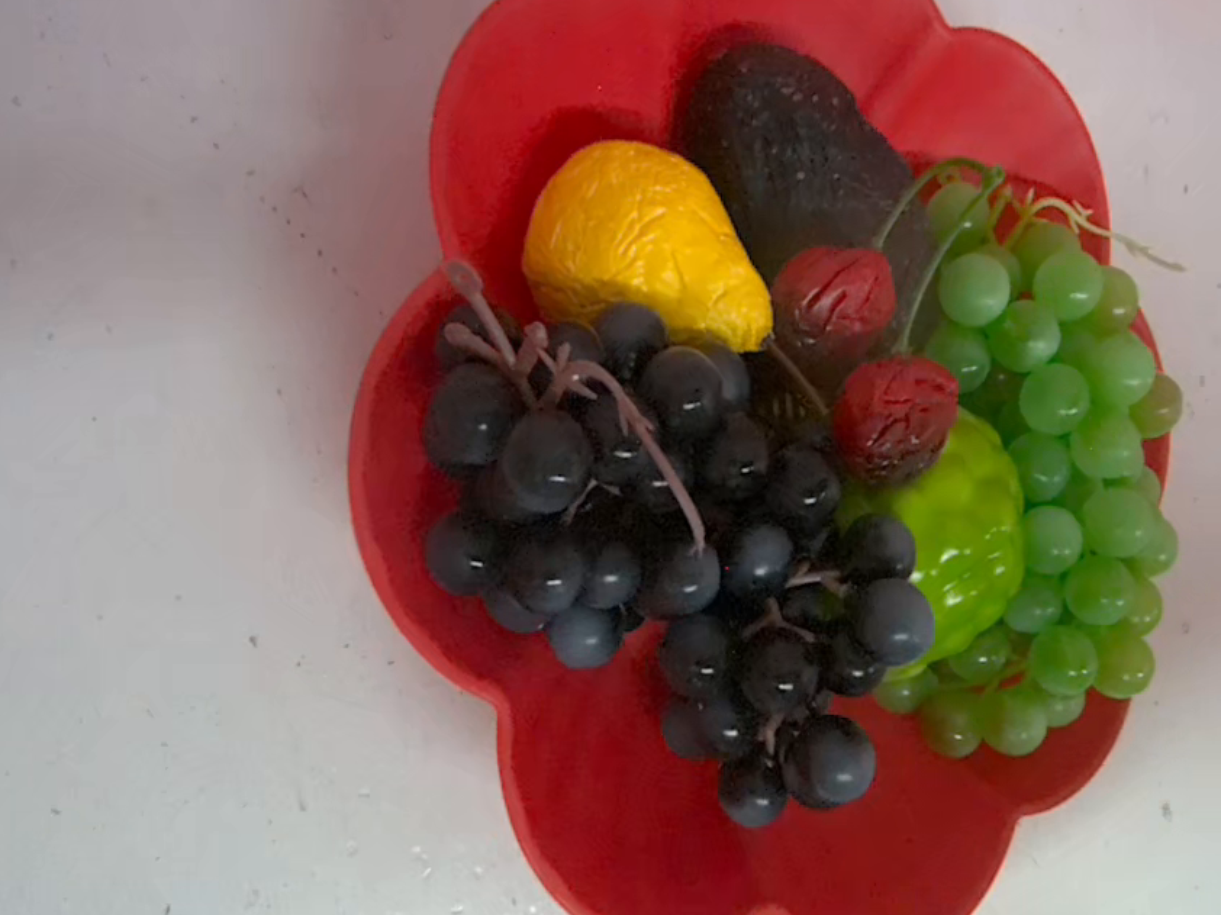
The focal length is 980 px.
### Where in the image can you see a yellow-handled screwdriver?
Yellow-handled screwdriver not visible.

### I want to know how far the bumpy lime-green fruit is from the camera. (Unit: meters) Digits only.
0.240

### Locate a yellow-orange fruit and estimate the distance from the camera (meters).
(632, 247), 0.219 m

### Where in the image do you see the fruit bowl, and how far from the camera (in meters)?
(648, 880), 0.230 m

